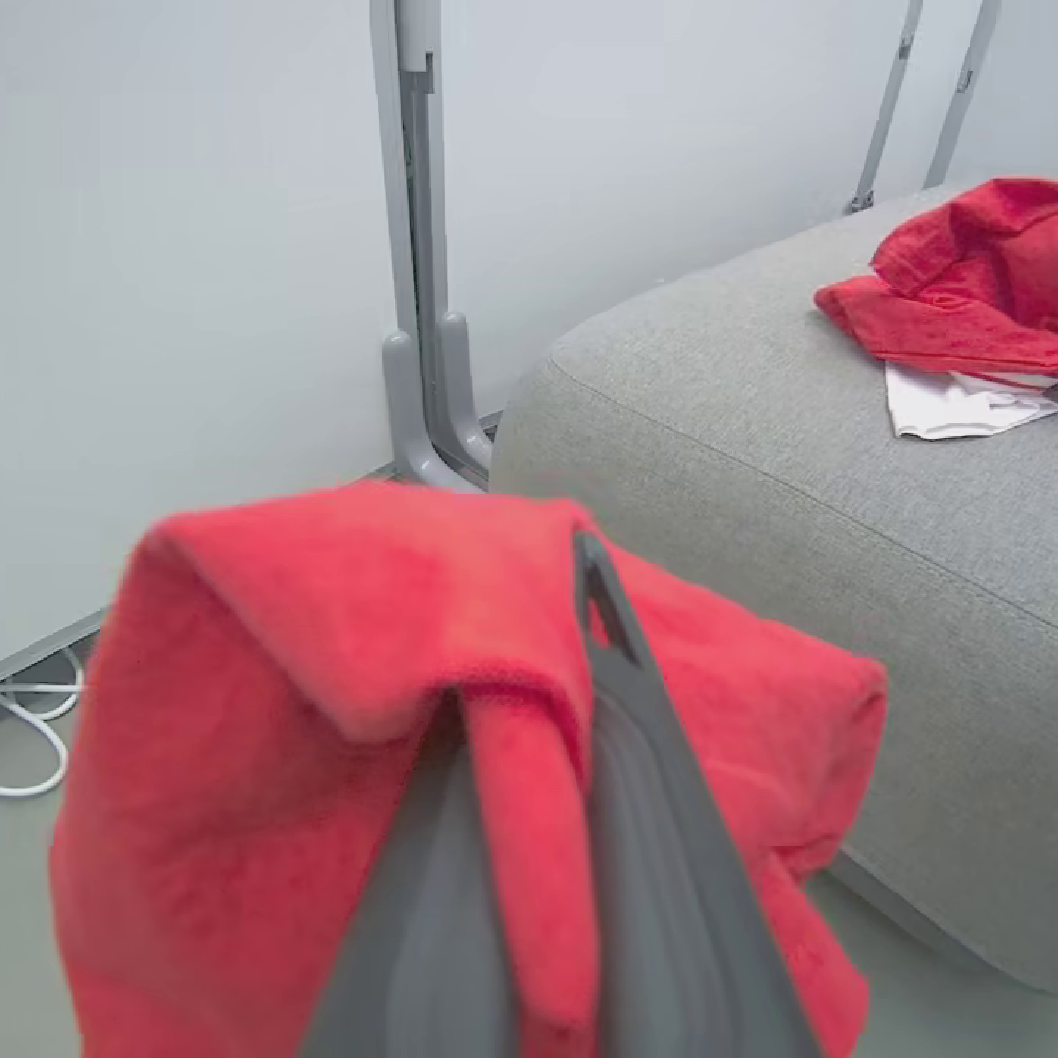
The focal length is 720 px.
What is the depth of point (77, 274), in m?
0.535
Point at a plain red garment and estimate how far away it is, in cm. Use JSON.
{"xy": [964, 306], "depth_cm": 44.5}
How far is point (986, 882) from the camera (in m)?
0.396
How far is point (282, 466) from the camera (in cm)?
75.8
